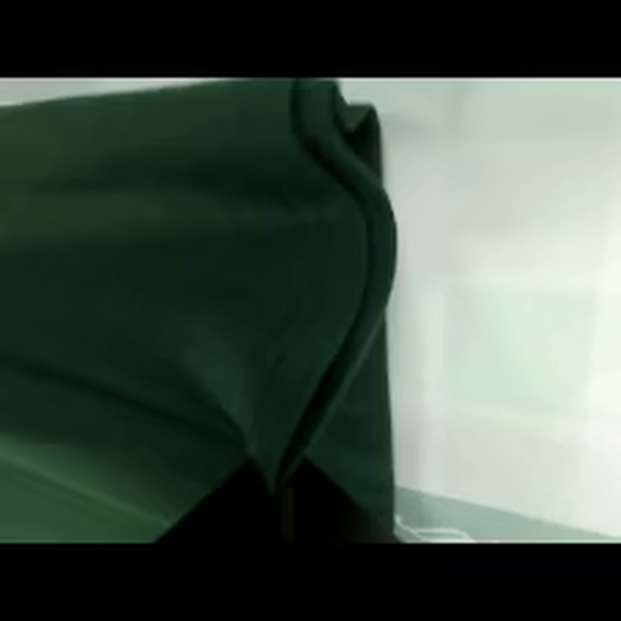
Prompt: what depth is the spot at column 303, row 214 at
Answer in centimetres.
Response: 20.4 centimetres

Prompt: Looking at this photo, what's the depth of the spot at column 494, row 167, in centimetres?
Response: 16.9 centimetres

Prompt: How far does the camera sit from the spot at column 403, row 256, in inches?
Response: 7.7 inches

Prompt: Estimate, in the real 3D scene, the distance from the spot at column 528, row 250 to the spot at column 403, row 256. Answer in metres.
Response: 0.036 metres

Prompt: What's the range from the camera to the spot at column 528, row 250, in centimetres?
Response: 17.5 centimetres

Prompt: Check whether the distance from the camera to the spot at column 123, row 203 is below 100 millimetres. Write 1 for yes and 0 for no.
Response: 0

